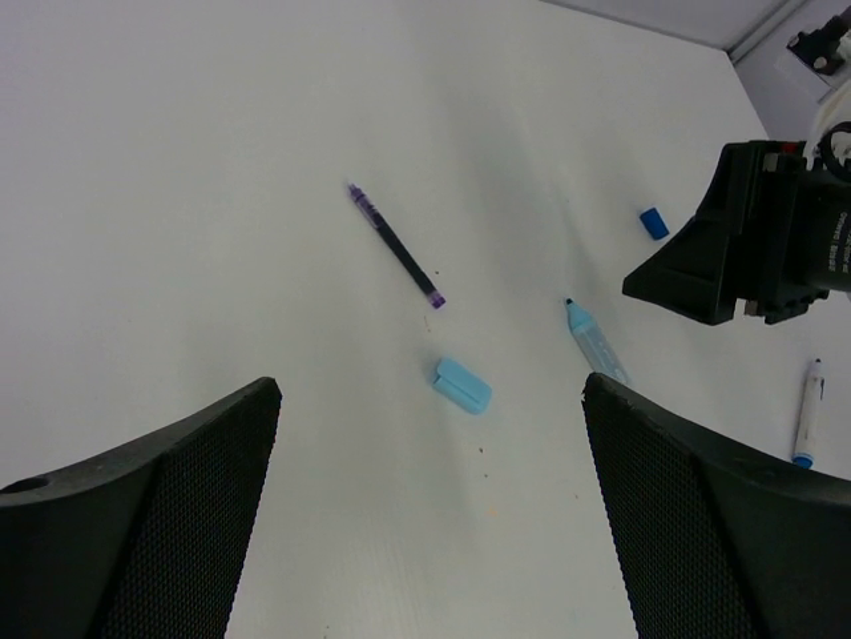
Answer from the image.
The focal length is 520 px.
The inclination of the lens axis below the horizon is 58 degrees.
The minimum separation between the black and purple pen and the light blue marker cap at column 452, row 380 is 1.8 in.
